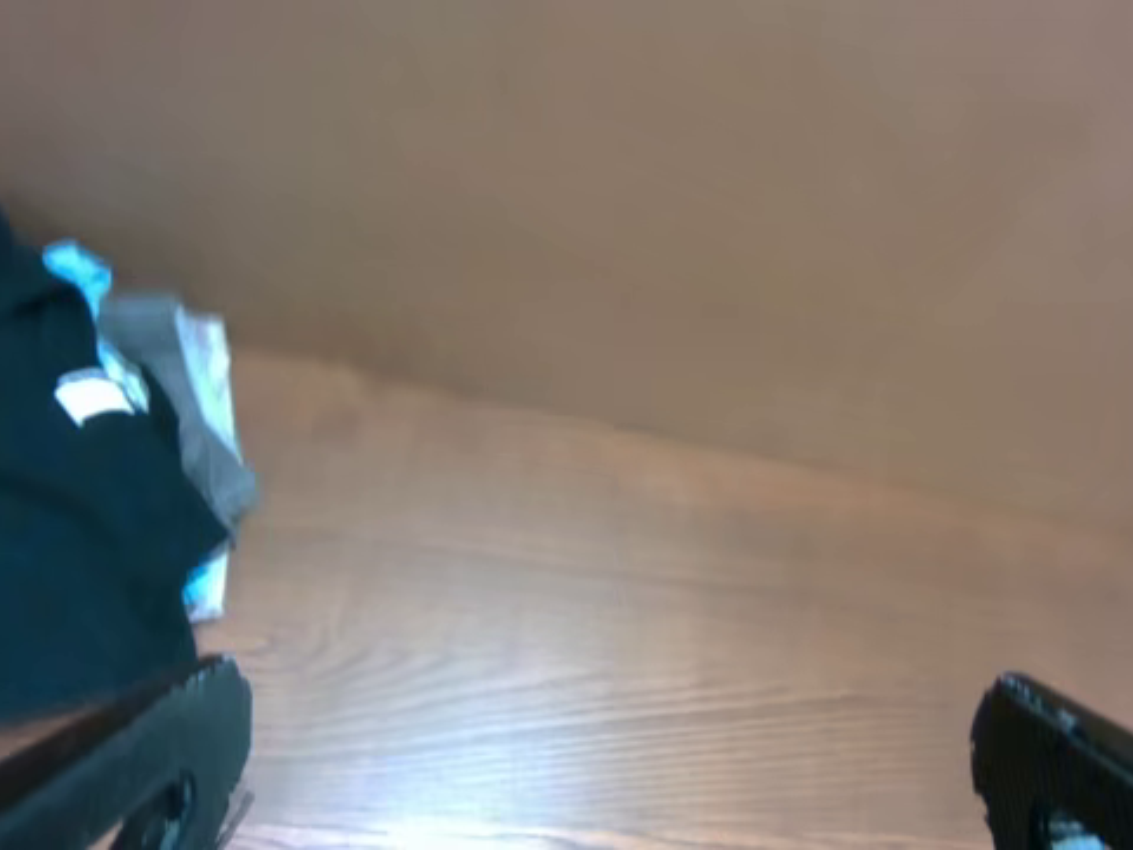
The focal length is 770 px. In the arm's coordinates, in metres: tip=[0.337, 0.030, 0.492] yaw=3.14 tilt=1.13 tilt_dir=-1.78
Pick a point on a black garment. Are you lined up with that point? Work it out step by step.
Black garment: pixel (38, 527)
Where the gripper would land if lowered straight down: below the picture
Error right in the picture ≈ -0.182 m
Error up in the picture ≈ 0.168 m
Picture right, in the arm's axes = (cos(yaw), sin(yaw)) = (cos(3.14), sin(3.14)) = (-1.000, 0.002)
Picture up, in the arm's axes = (-sin(yaw), cos(yaw)) = (-0.002, -1.000)
Move = error right · picture right + error up · picture up = -0.182 · (-1.000, 0.002) + 0.168 · (-0.002, -1.000) = (0.182, -0.168) m
Goal = tip + move = (0.337, 0.030) + (0.182, -0.168) = (0.519, -0.138) m
Distance to move = √(0.182² + (-0.168)²) = 0.248 m
Lined up (within 0.02 m)? 0.248 ≥ 0.02, so no
